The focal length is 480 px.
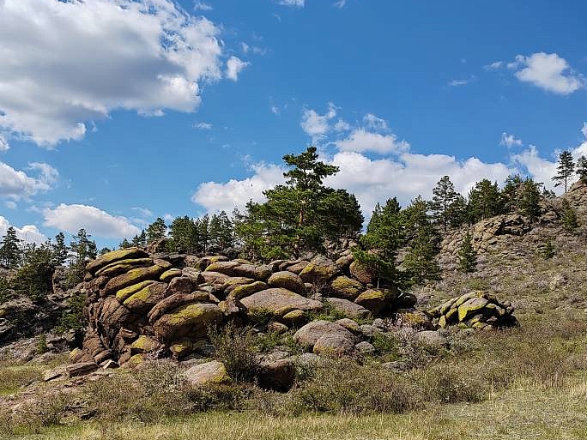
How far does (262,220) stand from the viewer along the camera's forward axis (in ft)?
145

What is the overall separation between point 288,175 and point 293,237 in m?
6.07

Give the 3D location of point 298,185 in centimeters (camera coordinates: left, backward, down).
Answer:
(-30, -4314, -302)

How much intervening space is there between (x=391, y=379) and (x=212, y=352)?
9699 mm

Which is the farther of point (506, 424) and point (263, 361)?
point (263, 361)

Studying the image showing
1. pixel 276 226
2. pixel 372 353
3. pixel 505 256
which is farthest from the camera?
pixel 505 256

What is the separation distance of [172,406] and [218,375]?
2627mm

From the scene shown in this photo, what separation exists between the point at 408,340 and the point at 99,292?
19.5 m

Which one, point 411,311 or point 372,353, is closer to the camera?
point 372,353

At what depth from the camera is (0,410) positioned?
50.9 feet

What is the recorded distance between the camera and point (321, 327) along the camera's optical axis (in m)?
24.4

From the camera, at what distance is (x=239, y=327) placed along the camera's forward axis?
2492cm

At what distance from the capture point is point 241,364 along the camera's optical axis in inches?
699

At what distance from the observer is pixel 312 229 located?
4091cm

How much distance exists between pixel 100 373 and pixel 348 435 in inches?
639

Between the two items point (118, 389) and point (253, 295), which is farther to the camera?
point (253, 295)

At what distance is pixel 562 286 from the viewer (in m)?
48.6

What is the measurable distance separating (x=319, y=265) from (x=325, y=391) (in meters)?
17.9

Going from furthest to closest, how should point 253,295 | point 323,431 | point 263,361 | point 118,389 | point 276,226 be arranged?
point 276,226 > point 253,295 > point 263,361 > point 118,389 > point 323,431

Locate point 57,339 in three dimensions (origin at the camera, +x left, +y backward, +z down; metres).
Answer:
(26.64, -51.22, 13.50)

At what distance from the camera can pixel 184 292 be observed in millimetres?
26081

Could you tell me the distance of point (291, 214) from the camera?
42.5 m

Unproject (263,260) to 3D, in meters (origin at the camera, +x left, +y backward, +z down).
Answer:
(3.74, -56.22, 4.85)
